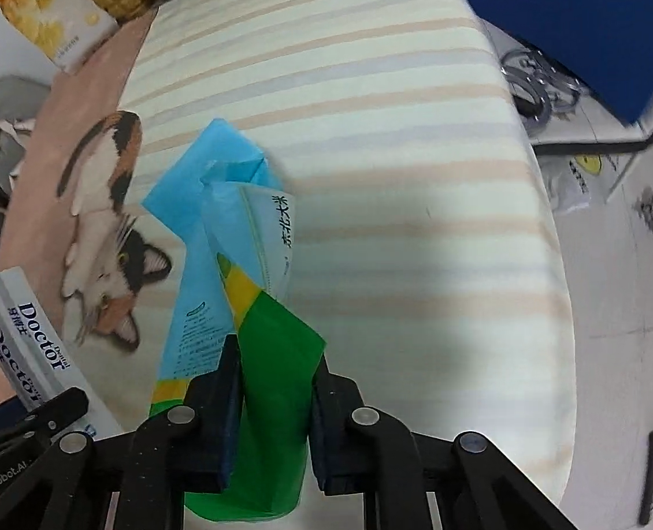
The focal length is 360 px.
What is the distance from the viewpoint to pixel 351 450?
0.069 metres

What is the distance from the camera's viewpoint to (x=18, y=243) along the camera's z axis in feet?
1.192

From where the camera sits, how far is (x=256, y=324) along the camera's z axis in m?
0.097

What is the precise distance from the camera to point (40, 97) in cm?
76.2

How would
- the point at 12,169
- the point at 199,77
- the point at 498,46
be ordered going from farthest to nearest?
the point at 12,169
the point at 498,46
the point at 199,77

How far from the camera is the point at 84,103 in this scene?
1.289 ft

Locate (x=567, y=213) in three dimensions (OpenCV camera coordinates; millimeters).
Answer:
(694, -136, 831)

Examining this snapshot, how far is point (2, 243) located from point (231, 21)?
48.5cm

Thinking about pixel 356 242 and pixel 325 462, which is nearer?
pixel 325 462

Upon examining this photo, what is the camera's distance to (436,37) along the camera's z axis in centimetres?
23.6

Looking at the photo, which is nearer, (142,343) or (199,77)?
(142,343)

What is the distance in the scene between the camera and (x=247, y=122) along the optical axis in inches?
10.71

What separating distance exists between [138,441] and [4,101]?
124.6 cm

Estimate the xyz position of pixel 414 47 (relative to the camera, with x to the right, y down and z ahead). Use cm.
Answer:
(7.7, -17.2, 24.1)

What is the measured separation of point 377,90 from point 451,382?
8.07 inches

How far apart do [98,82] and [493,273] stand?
1.812ft

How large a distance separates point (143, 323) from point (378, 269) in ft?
0.616

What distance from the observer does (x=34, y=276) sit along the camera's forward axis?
328 millimetres

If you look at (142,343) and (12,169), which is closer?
(142,343)

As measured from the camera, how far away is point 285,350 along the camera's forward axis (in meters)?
0.096

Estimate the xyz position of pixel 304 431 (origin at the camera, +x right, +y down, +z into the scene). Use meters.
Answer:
(-0.005, 0.047, 0.092)

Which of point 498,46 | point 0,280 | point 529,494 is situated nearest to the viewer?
point 529,494

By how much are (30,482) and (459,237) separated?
21.6 centimetres
